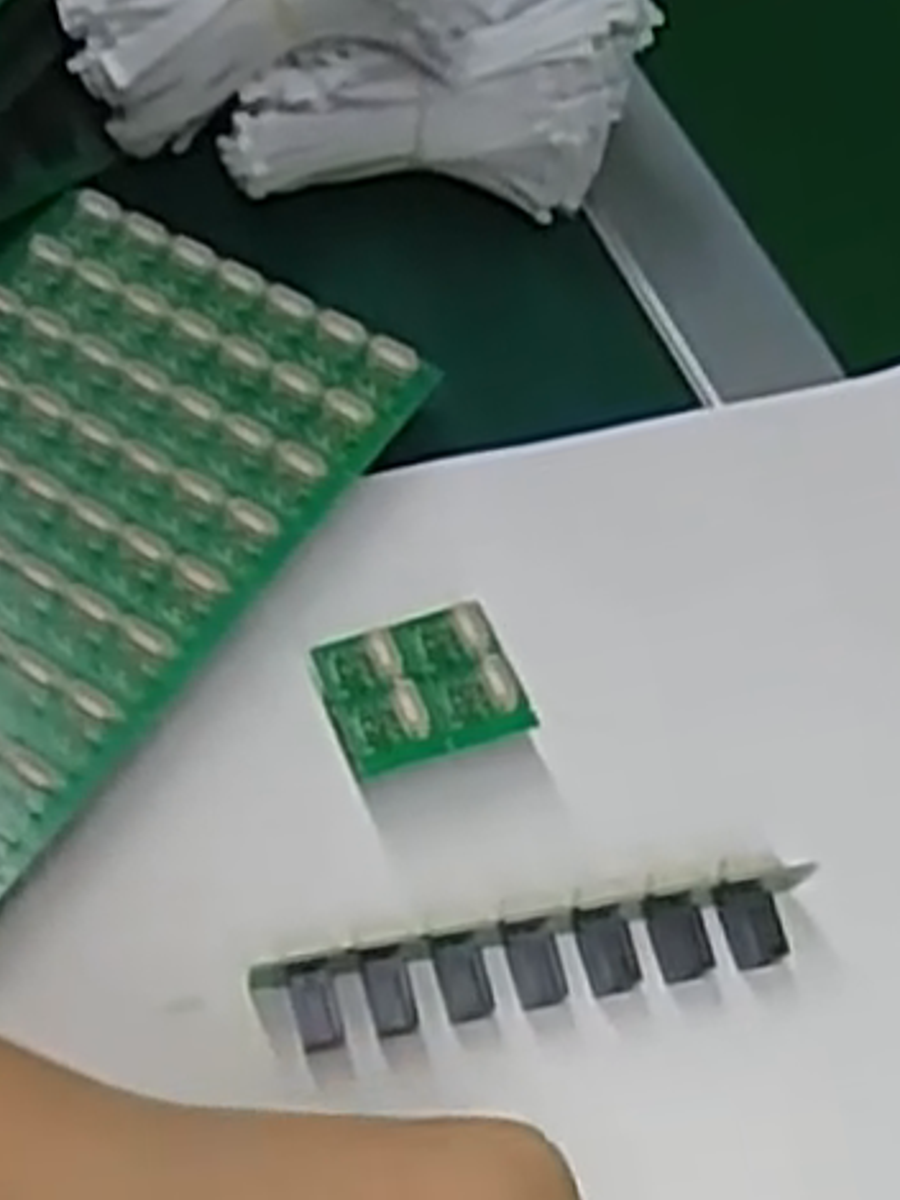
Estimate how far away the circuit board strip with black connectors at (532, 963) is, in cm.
37.0
